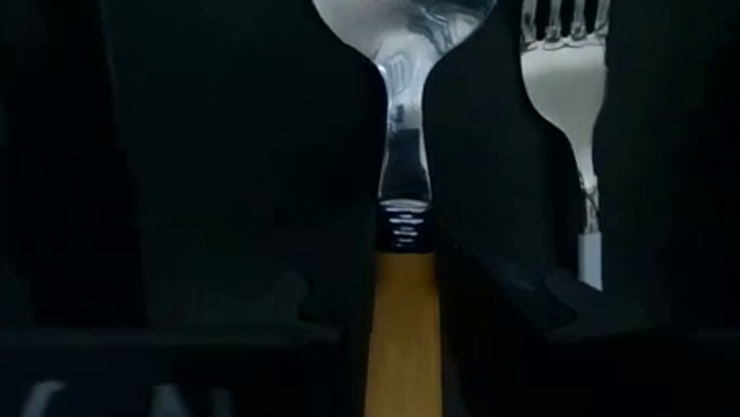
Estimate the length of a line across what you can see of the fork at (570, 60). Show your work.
Real span ≈ 2.1 cm
Edge pixels: (520, 56), (605, 64)
Apparent span = sqrt((605 - 520)^2 + (64 - 56)^2) = 85 px
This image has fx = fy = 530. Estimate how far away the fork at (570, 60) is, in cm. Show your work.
Distance = focal length * real span / apparent span = 530 * 2.1 / 85 = 13.1 cm
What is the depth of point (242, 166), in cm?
11.8
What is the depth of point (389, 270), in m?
0.106
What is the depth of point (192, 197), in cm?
11.7
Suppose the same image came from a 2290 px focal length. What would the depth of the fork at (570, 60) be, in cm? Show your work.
Distance = focal length * real span / apparent span = 2290 * 2.1 / 85 = 56.6 cm
